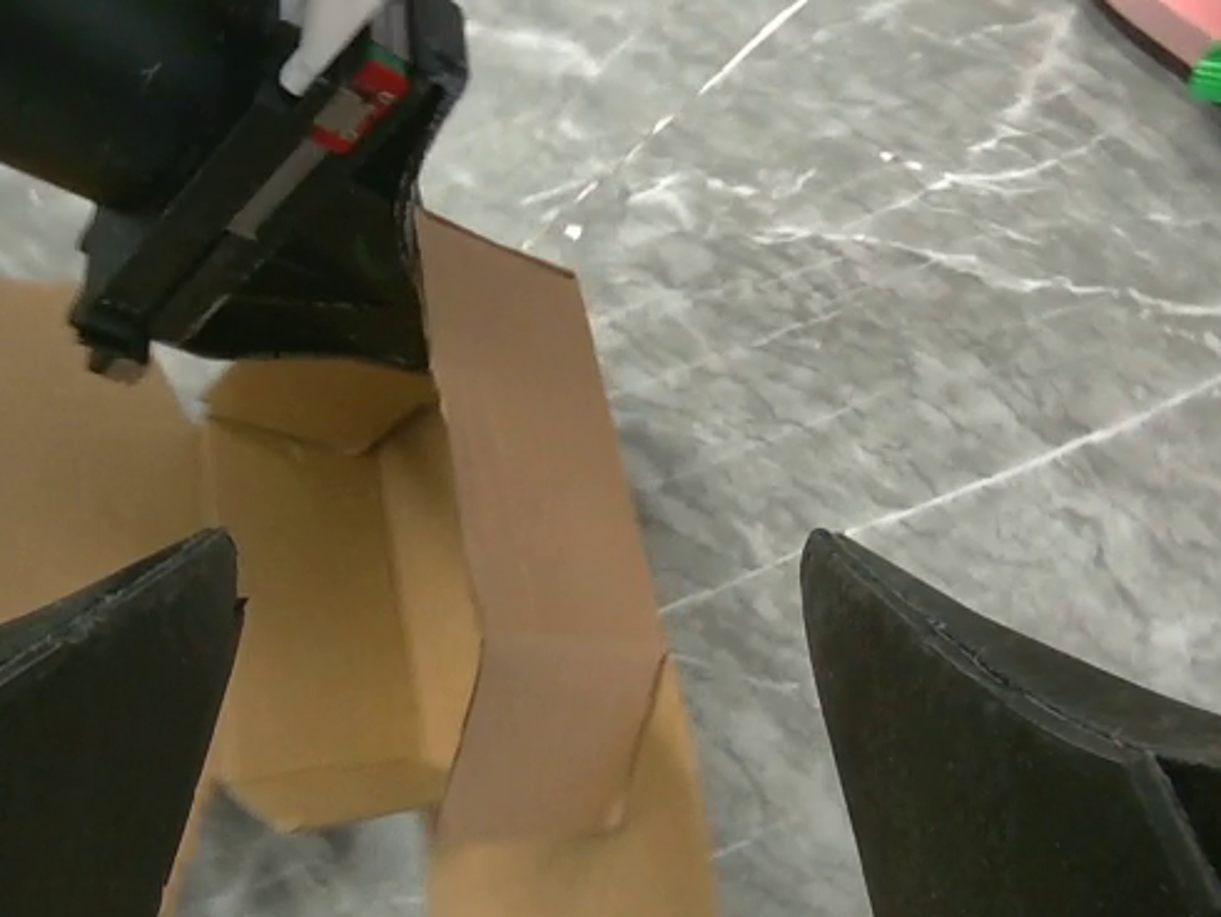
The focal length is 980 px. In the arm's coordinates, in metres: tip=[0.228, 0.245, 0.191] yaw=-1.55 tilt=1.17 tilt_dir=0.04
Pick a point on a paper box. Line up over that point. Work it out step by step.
Paper box: pixel (452, 651)
Spot straight below the gripper: (543, 600)
Gap right in the image ≈ -0.034 m
Gap up in the image ≈ -0.003 m
Image right, in the arm's axes = (cos(yaw), sin(yaw)) = (cos(-1.55), sin(-1.55)) = (0.021, -1.000)
Image up, in the arm's axes = (-sin(yaw), cos(yaw)) = (1.000, 0.021)
Move = gap right × image right + gap up × image up = -0.034 × (0.021, -1.000) + (-0.003) × (1.000, 0.021) = (-0.004, 0.034) m
Goal = tip + move = (0.228, 0.245) + (-0.004, 0.034) = (0.224, 0.279) m
Distance to move = √((-0.004)² + 0.034²) = 0.034 m
Lined up before the move (within 0.02 m)? 0.034 ≥ 0.02, so no
